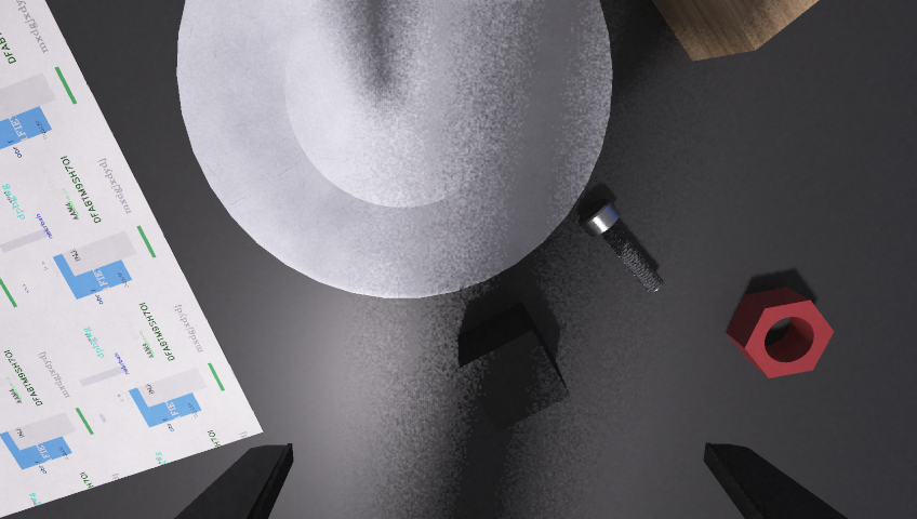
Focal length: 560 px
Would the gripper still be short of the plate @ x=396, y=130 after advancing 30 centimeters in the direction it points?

No

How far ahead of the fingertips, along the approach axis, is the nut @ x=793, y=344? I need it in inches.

About 4.9 inches

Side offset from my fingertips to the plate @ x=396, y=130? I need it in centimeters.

3.1 centimeters to the left

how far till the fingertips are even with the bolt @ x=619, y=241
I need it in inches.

About 4.8 inches

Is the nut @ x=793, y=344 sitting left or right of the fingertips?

Right

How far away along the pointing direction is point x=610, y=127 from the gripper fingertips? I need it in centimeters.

About 13.2 centimeters

